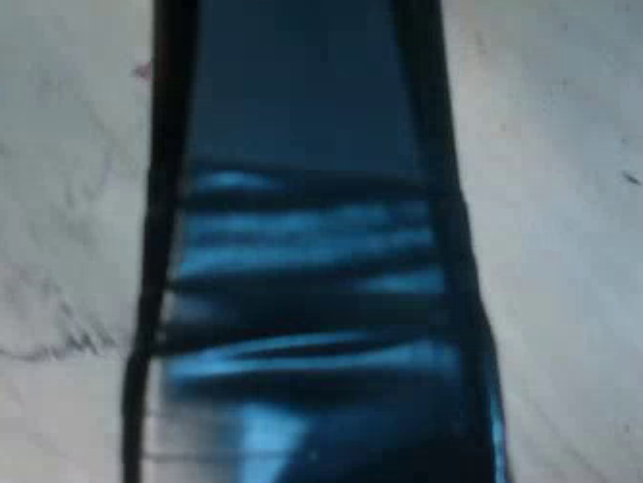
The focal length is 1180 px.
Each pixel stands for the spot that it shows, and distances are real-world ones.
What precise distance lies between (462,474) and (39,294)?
170 millimetres

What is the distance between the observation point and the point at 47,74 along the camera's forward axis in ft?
0.824

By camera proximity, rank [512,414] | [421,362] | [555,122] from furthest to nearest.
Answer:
[555,122]
[512,414]
[421,362]

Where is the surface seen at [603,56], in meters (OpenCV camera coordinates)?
(0.060, -0.039, 0.256)

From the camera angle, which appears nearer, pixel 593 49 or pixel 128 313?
pixel 128 313

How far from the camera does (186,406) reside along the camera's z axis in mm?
79

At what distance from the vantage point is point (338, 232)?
0.270ft

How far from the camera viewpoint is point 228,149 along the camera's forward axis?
3.23 inches

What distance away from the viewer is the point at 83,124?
248 millimetres

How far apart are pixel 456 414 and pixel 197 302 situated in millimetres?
19

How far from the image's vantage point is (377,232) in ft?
0.272

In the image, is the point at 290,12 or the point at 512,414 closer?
the point at 290,12

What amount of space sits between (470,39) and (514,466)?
92mm

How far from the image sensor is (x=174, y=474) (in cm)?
7.8

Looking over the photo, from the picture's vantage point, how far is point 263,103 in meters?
0.083

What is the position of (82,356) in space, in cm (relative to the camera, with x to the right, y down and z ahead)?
(-4.7, 2.3, 23.2)

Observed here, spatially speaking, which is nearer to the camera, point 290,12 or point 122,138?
point 290,12

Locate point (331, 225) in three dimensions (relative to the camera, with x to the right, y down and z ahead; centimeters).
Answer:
(0.1, -0.1, 8.2)

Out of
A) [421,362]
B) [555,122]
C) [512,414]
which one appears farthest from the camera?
[555,122]

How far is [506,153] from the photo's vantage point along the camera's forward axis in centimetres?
24.8

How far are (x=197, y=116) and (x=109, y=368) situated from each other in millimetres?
156

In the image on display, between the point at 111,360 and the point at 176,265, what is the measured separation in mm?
156
